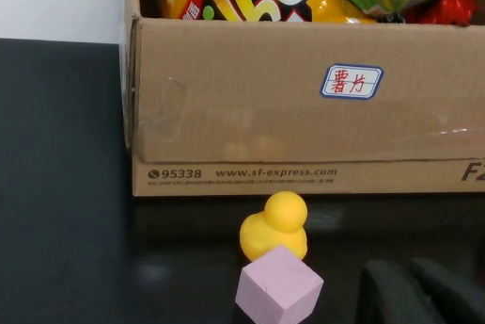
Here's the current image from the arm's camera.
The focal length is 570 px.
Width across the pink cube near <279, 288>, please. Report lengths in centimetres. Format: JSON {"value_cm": 4.9}
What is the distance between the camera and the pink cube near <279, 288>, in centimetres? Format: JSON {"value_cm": 35.3}
